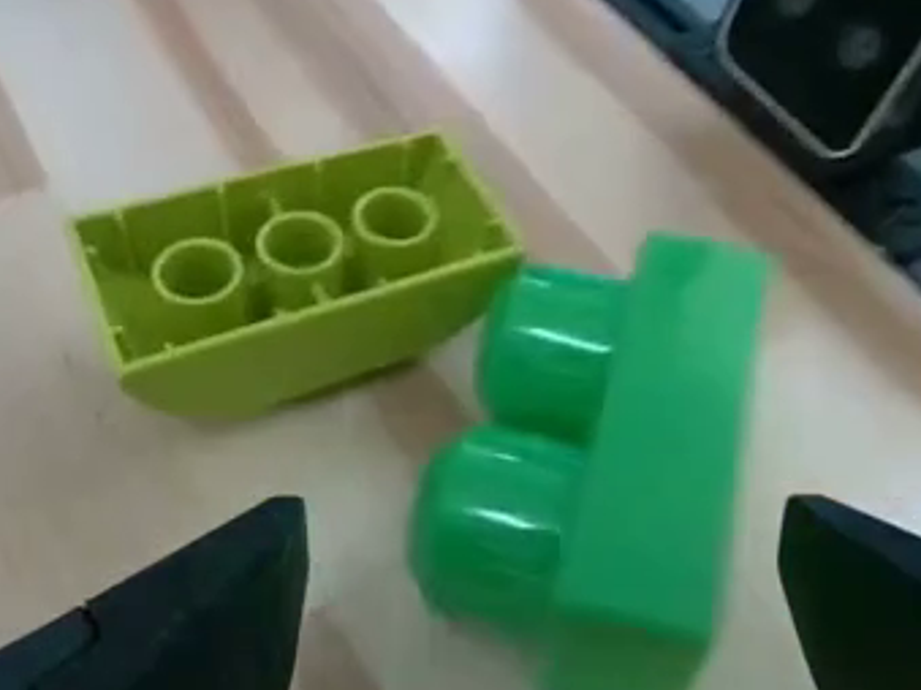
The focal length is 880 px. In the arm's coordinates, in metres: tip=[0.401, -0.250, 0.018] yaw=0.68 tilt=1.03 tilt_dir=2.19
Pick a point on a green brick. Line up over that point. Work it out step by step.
Green brick: at (623, 476)
Where the gripper would land: (559, 539)
Error right in the image ≈ 0.007 m
Error up in the image ≈ 0.004 m
Image right, in the arm's axes = (cos(yaw), sin(yaw)) = (cos(0.68), sin(0.68)) = (0.778, 0.629)
Image up, in the arm's axes = (-sin(yaw), cos(yaw)) = (-0.629, 0.778)
Move = error right × image right + error up × image up = 0.007 × (0.778, 0.629) + 0.004 × (-0.629, 0.778) = (0.003, 0.008) m
Goal = tip + move = (0.401, -0.250) + (0.003, 0.008) = (0.404, -0.242) m
Length of the move = √(0.003² + 0.008²) = 0.009 m
Lined up already (within 0.02 m)? 0.009 < 0.02, so yes
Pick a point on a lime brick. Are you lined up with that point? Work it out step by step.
Lime brick: at (294, 270)
Where the gripper would land: (559, 539)
Error right in the image ≈ -0.037 m
Error up in the image ≈ 0.040 m
Image right, in the arm's axes = (cos(yaw), sin(yaw)) = (cos(0.68), sin(0.68)) = (0.778, 0.629)
Image up, in the arm's axes = (-sin(yaw), cos(yaw)) = (-0.629, 0.778)
Move = error right × image right + error up × image up = -0.037 × (0.778, 0.629) + 0.040 × (-0.629, 0.778) = (-0.054, 0.008) m
Goal = tip + move = (0.401, -0.250) + (-0.054, 0.008) = (0.347, -0.242) m
Length of the move = √((-0.054)² + 0.008²) = 0.055 m
Lined up (within 0.02 m)? 0.055 ≥ 0.02, so no
